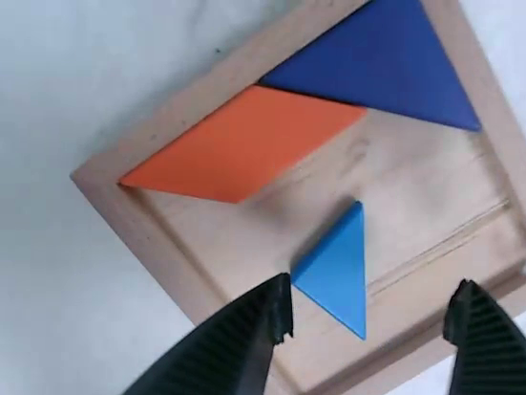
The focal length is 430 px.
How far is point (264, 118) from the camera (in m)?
0.13
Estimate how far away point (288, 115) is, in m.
0.13
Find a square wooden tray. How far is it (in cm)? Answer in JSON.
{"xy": [115, 196], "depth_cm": 13.5}
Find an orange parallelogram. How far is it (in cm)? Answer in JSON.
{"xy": [243, 143], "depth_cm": 13.2}
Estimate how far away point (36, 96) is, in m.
0.13
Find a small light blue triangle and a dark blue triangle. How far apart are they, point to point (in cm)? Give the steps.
Small light blue triangle: at (339, 268), depth ≈ 14.8 cm
Dark blue triangle: at (382, 62), depth ≈ 13.0 cm
Gap across the image ≈ 6.4 cm
Depth gap = 14.8 - 13.0 = 1.8 cm
Straight-line distance = √(gap across the image² + depth gap²) = √(6.4² + 1.8²) = 6.6 cm
